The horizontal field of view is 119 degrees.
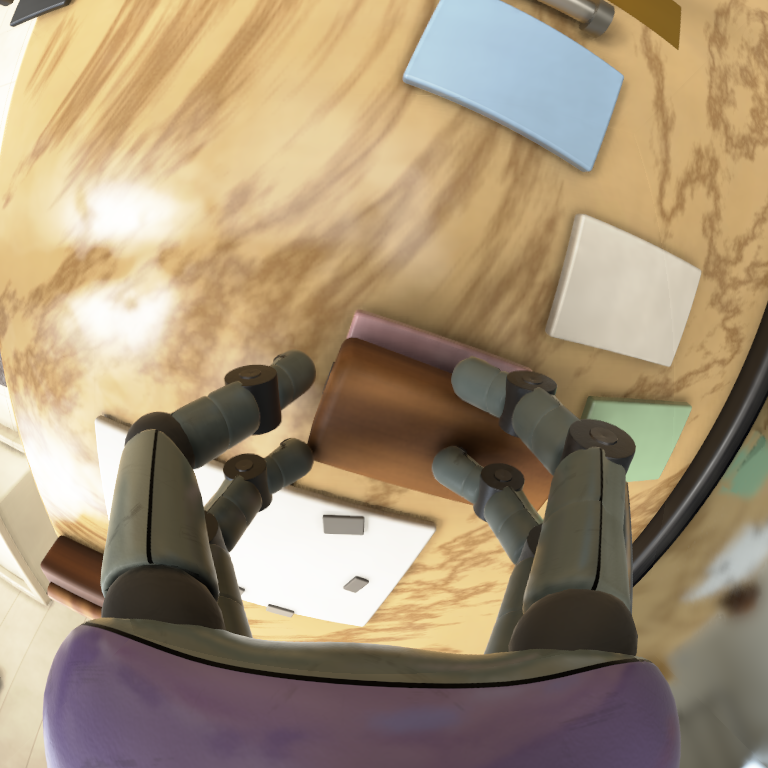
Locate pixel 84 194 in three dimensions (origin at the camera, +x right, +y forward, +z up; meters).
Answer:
(-0.150, 0.125, 0.095)

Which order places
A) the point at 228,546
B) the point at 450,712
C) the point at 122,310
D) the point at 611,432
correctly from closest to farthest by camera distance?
the point at 450,712 → the point at 611,432 → the point at 228,546 → the point at 122,310

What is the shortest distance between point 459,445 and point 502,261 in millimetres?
82

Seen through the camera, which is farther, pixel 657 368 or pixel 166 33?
pixel 657 368

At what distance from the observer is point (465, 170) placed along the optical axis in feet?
0.439

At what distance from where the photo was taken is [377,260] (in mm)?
150

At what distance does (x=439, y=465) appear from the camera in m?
0.135

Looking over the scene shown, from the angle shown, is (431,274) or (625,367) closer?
(431,274)

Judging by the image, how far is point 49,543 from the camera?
1.327m

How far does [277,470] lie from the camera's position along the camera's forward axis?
4.99 inches

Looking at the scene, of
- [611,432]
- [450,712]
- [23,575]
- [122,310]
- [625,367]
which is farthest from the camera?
[23,575]

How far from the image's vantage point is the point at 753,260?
145 millimetres

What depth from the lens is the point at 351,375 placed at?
0.132 metres

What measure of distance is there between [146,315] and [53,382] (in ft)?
0.321

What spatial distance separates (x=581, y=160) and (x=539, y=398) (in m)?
0.112

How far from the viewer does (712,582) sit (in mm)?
168

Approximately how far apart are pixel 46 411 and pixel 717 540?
0.488 m

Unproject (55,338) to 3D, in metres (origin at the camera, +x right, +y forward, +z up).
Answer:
(-0.194, 0.156, 0.027)

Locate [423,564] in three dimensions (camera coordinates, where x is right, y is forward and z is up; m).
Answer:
(0.028, 0.238, -0.127)

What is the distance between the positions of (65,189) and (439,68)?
0.619 feet

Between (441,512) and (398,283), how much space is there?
139 millimetres

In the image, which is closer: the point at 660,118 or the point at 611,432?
the point at 611,432

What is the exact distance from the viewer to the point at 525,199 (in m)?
0.139
